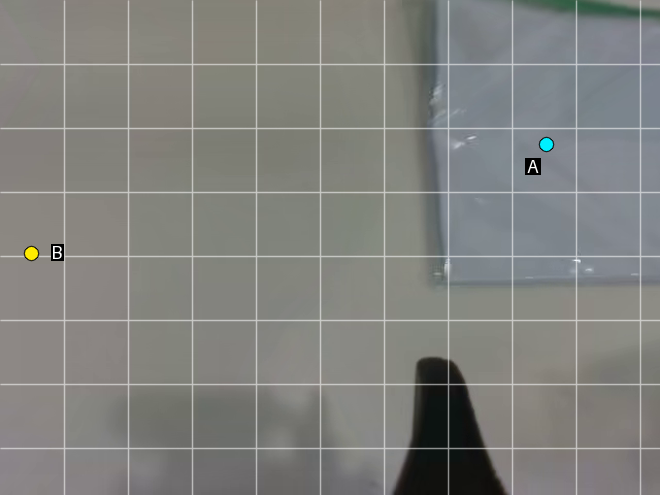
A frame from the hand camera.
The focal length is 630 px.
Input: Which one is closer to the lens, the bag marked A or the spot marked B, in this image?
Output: The spot marked B
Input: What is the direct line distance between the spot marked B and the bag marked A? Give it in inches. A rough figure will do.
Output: Roughly 14 inches
